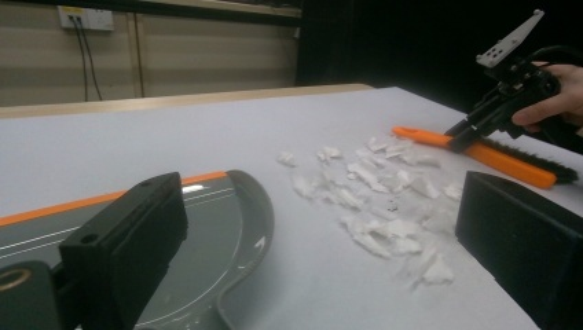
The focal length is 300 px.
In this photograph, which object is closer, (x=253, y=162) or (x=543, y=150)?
(x=253, y=162)

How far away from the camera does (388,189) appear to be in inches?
12.41

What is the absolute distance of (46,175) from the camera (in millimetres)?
254

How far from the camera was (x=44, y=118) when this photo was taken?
33.3 centimetres

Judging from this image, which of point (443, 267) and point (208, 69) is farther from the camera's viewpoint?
point (208, 69)

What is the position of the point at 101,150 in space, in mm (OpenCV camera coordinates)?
(-192, -15, 298)

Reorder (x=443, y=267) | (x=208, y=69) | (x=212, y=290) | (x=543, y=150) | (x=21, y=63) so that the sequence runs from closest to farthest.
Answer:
(x=212, y=290) < (x=443, y=267) < (x=543, y=150) < (x=21, y=63) < (x=208, y=69)

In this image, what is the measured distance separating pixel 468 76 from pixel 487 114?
66.6 cm

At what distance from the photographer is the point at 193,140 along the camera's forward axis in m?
0.34

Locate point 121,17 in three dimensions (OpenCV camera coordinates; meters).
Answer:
(-0.702, -0.611, 1.221)

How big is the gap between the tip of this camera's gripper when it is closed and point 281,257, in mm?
118

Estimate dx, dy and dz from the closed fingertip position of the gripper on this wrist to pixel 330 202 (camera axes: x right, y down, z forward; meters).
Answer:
(0.027, 0.028, 0.167)

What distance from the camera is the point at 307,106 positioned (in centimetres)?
50.2

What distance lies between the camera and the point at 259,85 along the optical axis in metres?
1.78

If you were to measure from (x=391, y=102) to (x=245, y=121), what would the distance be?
33.0cm

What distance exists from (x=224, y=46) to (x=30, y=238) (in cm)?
153.2

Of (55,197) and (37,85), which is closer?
(55,197)

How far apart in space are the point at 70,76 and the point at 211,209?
1303 millimetres

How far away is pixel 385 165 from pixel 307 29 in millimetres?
1441

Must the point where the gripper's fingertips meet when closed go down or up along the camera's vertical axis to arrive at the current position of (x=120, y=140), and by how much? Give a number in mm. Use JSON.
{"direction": "up", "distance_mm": 34}

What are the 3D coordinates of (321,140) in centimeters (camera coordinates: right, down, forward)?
(3.9, -3.2, 39.5)

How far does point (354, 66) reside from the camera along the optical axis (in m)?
1.49

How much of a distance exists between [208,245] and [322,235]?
0.290 feet

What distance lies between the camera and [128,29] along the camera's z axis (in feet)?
4.12

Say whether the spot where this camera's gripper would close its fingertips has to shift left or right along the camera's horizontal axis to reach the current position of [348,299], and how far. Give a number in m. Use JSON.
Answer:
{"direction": "right", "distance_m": 0.027}

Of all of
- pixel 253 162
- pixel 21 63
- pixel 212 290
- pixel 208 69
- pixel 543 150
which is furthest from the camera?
pixel 208 69

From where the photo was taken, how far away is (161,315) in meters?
0.17
